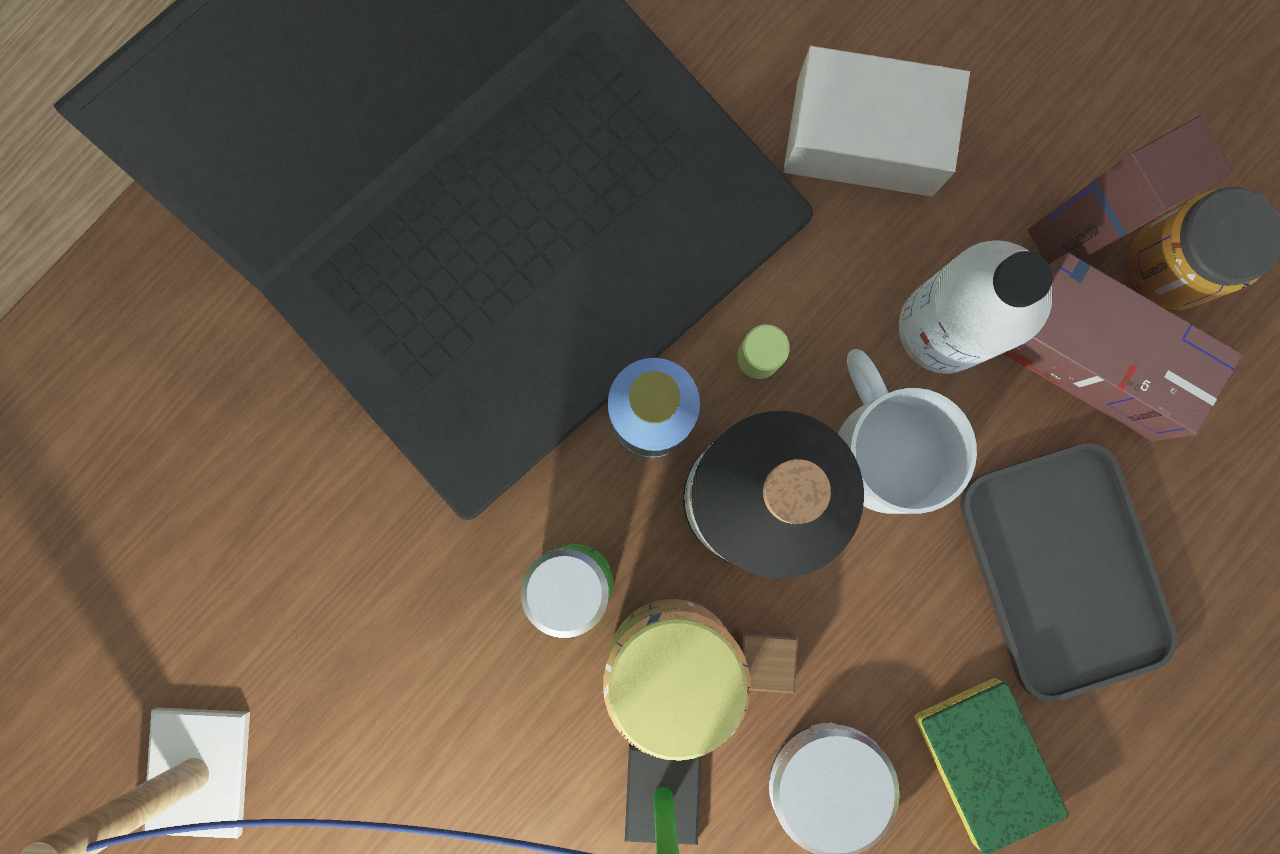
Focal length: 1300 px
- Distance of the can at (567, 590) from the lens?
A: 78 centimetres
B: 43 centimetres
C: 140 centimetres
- A
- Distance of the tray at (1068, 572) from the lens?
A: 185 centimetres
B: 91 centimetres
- B
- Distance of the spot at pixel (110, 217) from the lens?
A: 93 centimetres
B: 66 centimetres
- A
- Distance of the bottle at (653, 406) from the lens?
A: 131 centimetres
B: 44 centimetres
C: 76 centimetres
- C
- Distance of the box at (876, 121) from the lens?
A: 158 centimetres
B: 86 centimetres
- B
